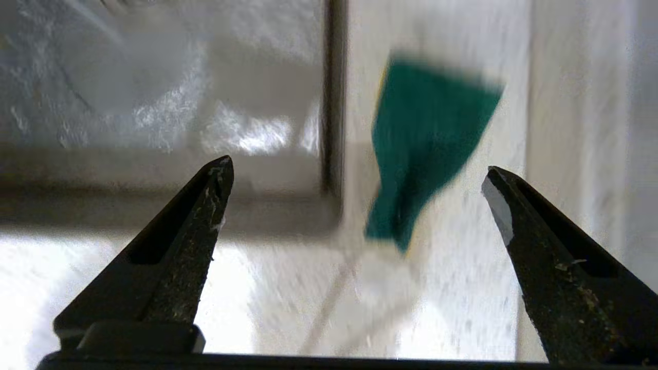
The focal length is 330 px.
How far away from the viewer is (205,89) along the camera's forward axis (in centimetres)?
20.7

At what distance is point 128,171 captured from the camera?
0.206 m

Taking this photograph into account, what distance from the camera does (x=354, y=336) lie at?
19.0cm

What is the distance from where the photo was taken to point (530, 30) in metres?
0.189

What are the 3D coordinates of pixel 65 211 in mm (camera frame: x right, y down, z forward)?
(-164, 16, 203)

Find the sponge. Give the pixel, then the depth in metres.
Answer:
(427, 148), 0.191 metres

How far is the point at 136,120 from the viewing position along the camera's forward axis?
0.680 feet

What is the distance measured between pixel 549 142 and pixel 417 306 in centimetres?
11.9

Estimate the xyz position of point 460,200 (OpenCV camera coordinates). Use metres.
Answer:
(0.077, 0.009, 0.194)

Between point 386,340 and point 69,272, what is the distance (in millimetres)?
189

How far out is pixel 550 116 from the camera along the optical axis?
18.4cm

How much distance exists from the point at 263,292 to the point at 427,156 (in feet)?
0.403

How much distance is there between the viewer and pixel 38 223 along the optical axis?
200 millimetres

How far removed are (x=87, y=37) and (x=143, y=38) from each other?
0.035 meters

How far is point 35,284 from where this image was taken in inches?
7.51
